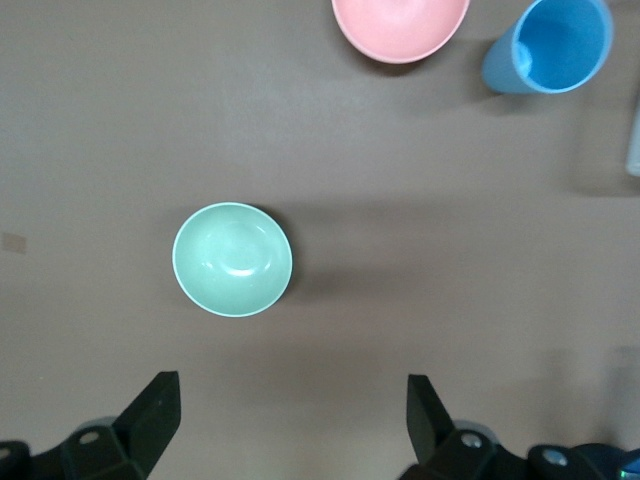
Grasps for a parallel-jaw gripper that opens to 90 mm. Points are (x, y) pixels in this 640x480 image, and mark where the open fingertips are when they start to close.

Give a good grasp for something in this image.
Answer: [[170, 271], [236, 255]]

